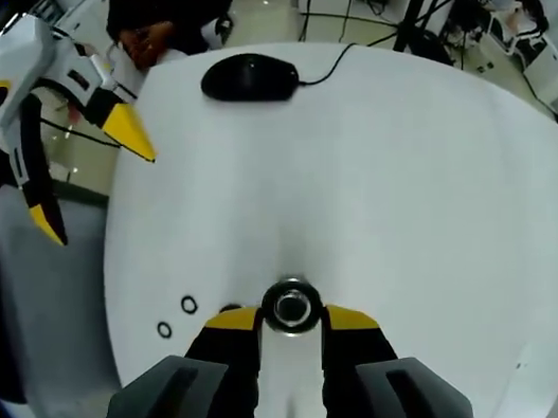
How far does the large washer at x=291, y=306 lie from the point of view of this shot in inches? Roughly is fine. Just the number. 5
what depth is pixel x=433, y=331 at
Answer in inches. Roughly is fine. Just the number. 6
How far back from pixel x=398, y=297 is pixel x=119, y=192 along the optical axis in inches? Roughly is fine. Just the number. 2
